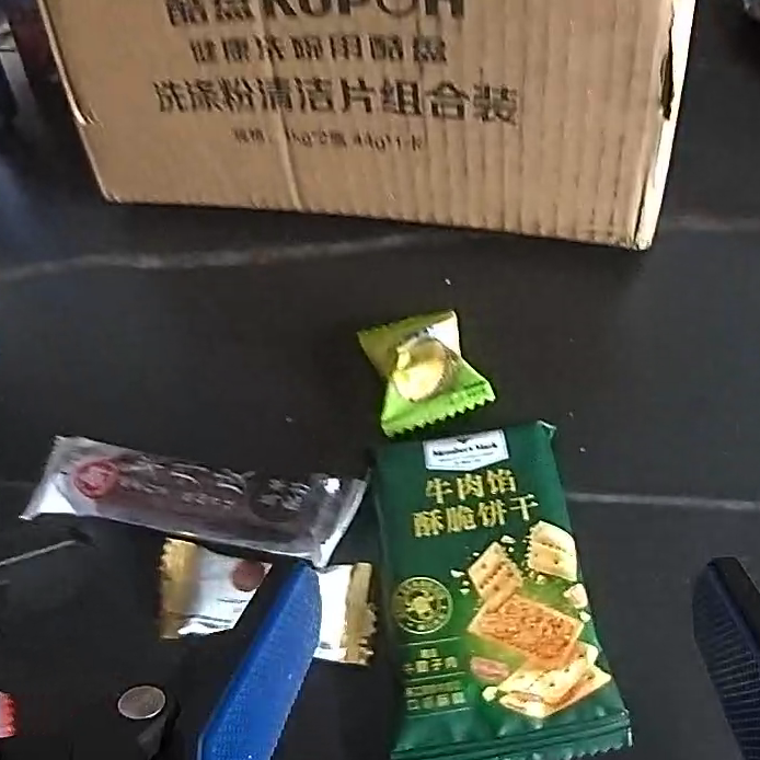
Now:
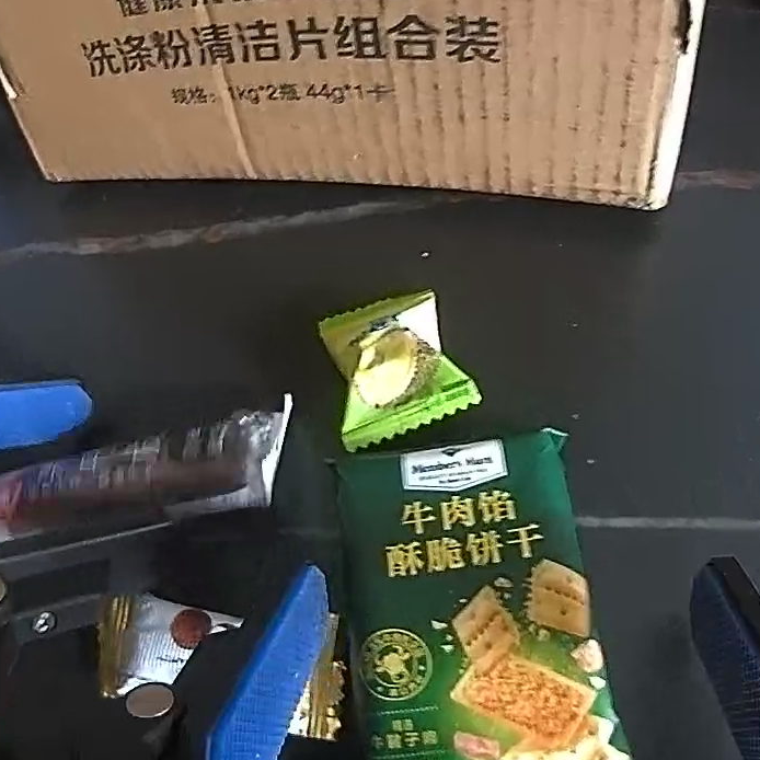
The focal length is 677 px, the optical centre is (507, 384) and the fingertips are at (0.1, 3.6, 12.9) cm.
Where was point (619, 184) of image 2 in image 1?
[612, 227]
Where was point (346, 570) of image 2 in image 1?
[381, 531]
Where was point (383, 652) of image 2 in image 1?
[412, 595]
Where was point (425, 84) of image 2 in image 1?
[454, 139]
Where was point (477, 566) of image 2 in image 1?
[487, 527]
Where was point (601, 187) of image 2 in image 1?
[597, 229]
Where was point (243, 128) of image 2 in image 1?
[295, 166]
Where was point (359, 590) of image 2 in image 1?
[391, 547]
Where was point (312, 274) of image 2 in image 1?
[351, 293]
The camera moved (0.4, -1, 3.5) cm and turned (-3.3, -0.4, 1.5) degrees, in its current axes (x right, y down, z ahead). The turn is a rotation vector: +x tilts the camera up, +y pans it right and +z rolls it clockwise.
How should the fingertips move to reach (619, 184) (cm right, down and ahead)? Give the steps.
In image 1: (612, 227)
Lens distortion: small
Without the rotation = (612, 227) rotated by (3.3, 0.4, -1.5) degrees = (614, 182)
Parallax in x = 614 - 619 = -5 px, too small to triangulate
Depth ≈ 18.0 cm
Right of the camera ≈ 3.1 cm
Down from the camera ≈ -5.5 cm
Offset = (right, down, depth) - fingertips = (3.1, -5.5, 18.0) - (0.1, 3.6, 12.9) = (3.0, -9.1, 5.1) cm
Between the fingers? no
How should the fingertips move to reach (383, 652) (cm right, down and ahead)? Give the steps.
In image 1: (412, 595)
Lens distortion: too large to triangulate
Depth ≈ 11.6 cm
Right of the camera ≈ -2.3 cm
Down from the camera ≈ 4.9 cm
Offset = (right, down, depth) - fingertips = (-2.3, 4.9, 11.6) - (0.1, 3.6, 12.9) = (-2.4, 1.3, -1.3) cm
Between the fingers? maybe
